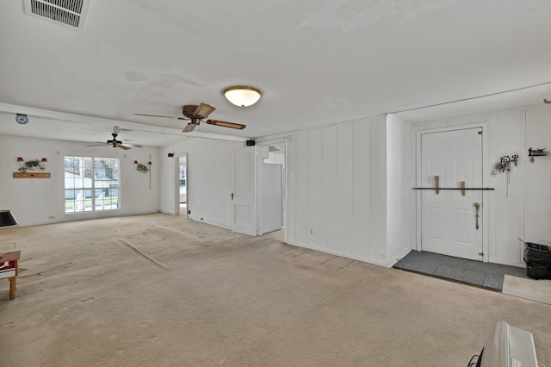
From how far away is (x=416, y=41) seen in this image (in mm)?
1972

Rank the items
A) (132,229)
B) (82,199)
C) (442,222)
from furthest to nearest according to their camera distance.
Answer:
(82,199) > (132,229) > (442,222)

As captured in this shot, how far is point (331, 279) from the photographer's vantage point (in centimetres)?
363

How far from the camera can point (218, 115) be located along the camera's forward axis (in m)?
4.26

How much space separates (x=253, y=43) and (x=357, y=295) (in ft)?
9.59

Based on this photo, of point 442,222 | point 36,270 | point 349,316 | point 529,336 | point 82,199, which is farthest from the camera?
point 82,199

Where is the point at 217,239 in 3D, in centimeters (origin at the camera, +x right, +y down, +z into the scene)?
(-134, 130, 596)

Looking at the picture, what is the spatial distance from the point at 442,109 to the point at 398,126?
2.33ft

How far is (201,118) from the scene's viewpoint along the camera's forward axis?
11.2 ft

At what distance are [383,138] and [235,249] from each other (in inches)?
134

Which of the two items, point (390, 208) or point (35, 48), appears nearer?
point (35, 48)

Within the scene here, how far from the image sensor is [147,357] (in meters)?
2.09

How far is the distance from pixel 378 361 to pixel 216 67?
2.84m

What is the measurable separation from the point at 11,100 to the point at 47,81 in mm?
1135

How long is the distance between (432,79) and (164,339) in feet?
12.0

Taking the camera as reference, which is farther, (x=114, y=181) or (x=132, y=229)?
(x=114, y=181)

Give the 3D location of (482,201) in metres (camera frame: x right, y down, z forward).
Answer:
(3.43, 0.29, 4.30)

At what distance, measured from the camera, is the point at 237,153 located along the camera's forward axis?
6.78 metres

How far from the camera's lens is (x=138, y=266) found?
13.7 feet

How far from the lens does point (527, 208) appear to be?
3.92 m

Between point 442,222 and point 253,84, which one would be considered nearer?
point 253,84

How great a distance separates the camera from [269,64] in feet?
7.64

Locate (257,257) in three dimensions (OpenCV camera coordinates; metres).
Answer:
(-0.32, 1.33, 4.68)
